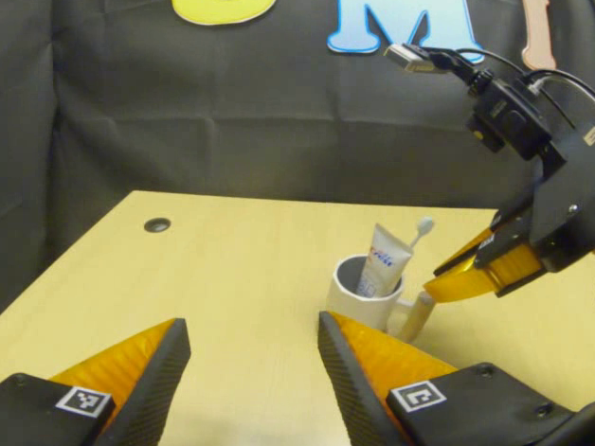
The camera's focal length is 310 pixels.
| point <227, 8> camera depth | 547 millimeters. |
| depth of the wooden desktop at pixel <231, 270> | 501 millimeters. |
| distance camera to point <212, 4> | 537 millimeters. |
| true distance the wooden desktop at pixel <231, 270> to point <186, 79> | 542 millimeters. |
